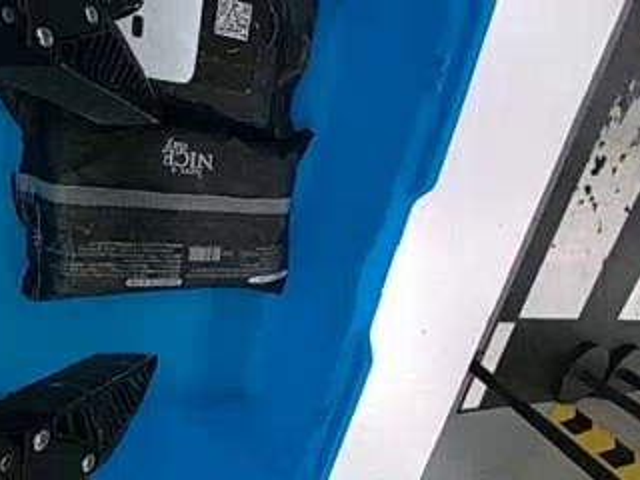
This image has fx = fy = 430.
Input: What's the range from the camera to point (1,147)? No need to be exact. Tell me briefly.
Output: 181 mm, roughly.
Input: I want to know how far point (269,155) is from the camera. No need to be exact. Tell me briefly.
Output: I'd say 213 mm.
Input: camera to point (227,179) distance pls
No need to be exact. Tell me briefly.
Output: The camera is 205 mm from point (227,179).
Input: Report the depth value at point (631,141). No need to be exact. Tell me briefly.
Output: Its depth is about 1591 mm.
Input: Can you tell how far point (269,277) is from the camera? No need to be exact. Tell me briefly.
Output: About 236 mm.
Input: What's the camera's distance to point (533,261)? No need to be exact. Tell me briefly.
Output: I'd estimate 1619 mm.
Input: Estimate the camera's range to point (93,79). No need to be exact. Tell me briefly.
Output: The camera is 148 mm from point (93,79).
